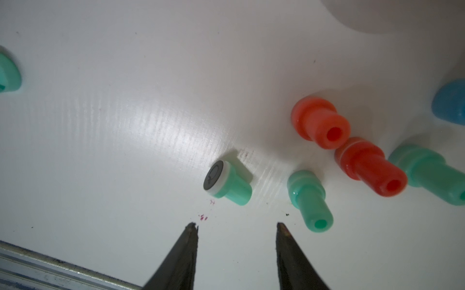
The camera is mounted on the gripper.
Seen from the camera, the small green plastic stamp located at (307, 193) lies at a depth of 12 cm.
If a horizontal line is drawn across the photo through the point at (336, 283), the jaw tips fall above it.
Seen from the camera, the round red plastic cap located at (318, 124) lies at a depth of 9 cm.
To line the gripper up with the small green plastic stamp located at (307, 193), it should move 5 cm right and 0 cm up.
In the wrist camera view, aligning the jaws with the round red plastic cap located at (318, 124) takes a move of 4 cm right and 6 cm up.
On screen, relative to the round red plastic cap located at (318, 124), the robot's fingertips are lower.
